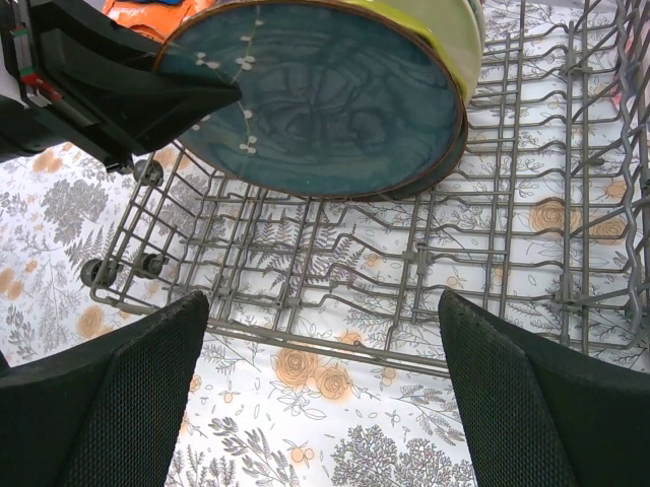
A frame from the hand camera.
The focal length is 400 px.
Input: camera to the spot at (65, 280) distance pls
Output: 53.8 centimetres
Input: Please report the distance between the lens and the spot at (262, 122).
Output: 30.2 centimetres
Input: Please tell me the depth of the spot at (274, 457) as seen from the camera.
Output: 34.8 centimetres
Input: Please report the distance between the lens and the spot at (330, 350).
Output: 34.1 centimetres
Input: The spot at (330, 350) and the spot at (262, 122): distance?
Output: 19.4 centimetres
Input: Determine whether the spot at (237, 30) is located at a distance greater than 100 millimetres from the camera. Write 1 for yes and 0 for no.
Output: 1
